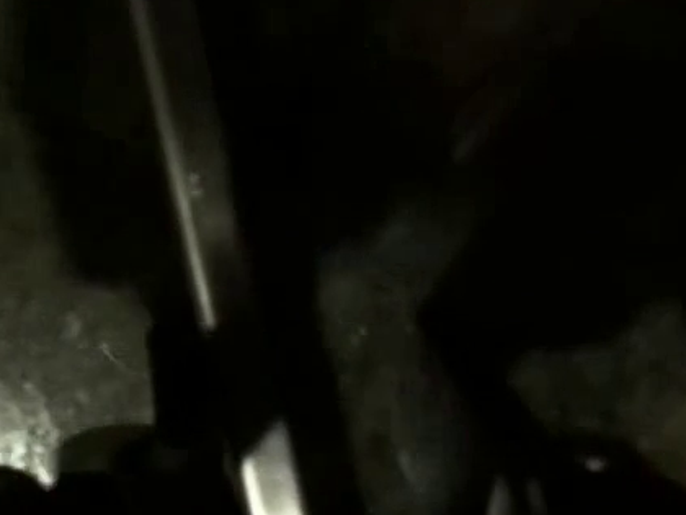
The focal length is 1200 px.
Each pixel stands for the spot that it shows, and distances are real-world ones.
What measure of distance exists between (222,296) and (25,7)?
0.158ft

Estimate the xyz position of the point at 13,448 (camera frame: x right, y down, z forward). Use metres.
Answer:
(-0.049, 0.029, 0.173)

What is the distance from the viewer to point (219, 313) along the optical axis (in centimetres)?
17.0

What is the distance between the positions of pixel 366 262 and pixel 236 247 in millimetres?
18

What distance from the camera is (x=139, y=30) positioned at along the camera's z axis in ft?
0.517

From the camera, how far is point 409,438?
177 mm

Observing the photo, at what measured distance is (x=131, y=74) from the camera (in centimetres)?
15.9

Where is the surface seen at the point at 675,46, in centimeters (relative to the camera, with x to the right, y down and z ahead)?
(4.1, -2.7, 16.6)

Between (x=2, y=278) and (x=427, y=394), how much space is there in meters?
0.061

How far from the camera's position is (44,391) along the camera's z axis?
171 millimetres

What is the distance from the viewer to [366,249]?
170mm

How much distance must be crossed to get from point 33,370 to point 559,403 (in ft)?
0.247

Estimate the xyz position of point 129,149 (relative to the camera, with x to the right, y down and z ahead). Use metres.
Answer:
(-0.029, -0.015, 0.162)

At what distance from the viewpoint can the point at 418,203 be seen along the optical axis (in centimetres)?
16.9

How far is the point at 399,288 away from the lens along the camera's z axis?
0.173m

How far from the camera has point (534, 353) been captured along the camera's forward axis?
177mm
